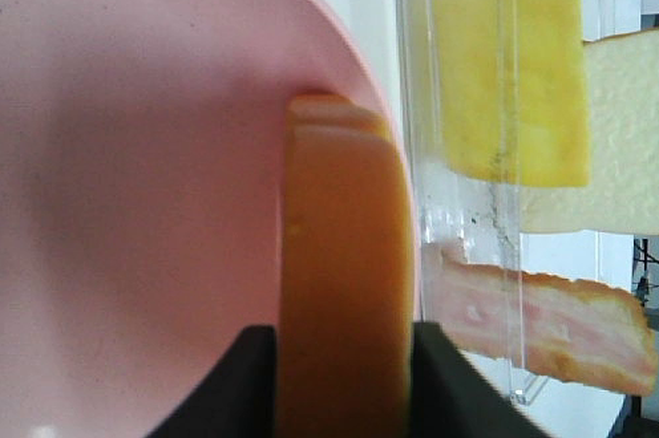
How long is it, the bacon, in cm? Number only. 10.0
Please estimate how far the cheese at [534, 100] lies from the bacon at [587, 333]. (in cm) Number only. 9.1
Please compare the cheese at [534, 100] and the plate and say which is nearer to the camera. plate
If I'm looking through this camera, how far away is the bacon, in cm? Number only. 24.9
